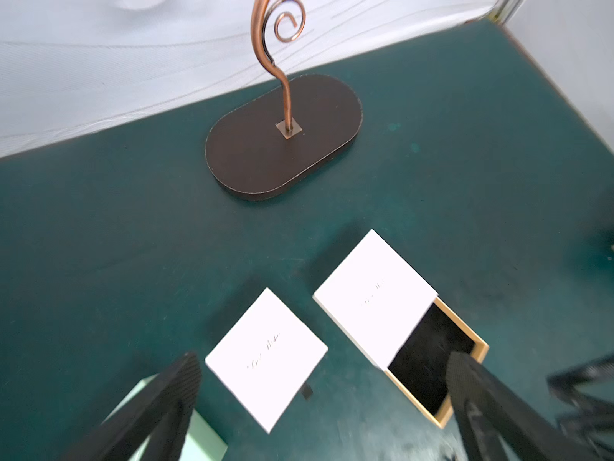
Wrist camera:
Compute the depth of the point at column 100, row 292 in camera coordinates.
The depth is 0.284m.
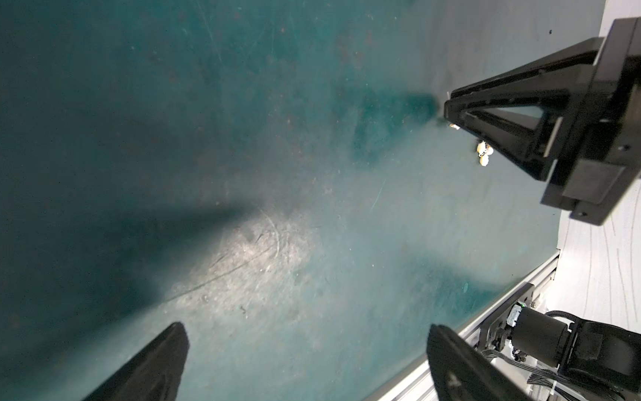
Compute the depth of the point at column 51, row 192 in camera coordinates.
The depth is 0.078m.
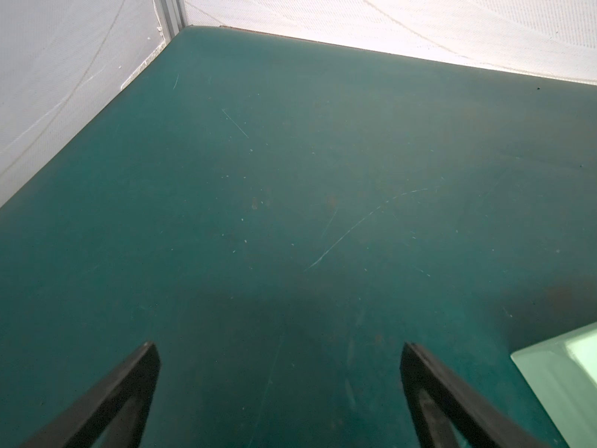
Compute the depth of the point at column 534, row 34 in camera coordinates.
The depth is 0.322m.
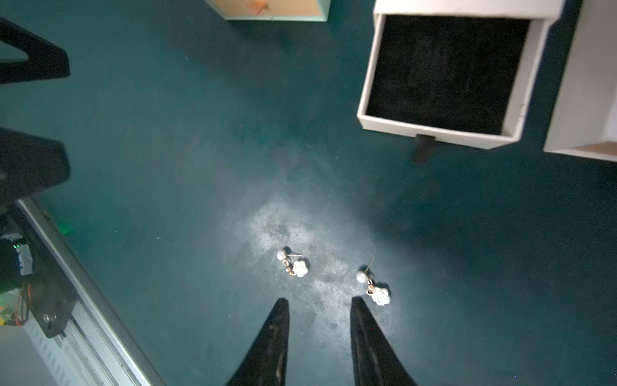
Compute the depth of the point at column 98, row 137 in camera coordinates.
The depth is 0.252m.
